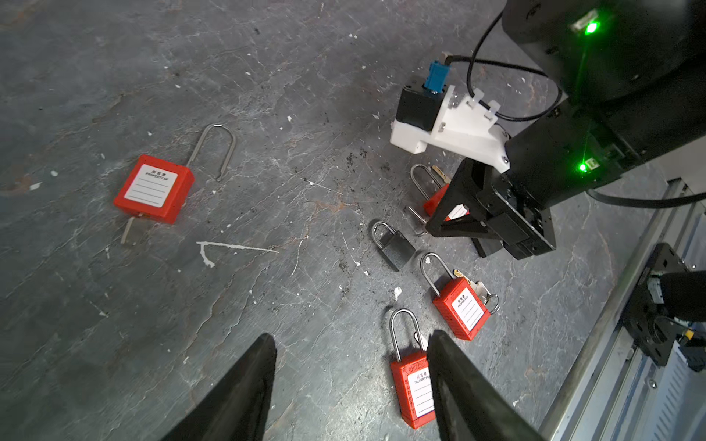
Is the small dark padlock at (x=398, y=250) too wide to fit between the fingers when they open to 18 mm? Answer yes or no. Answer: yes
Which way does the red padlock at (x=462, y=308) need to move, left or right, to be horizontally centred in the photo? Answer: left
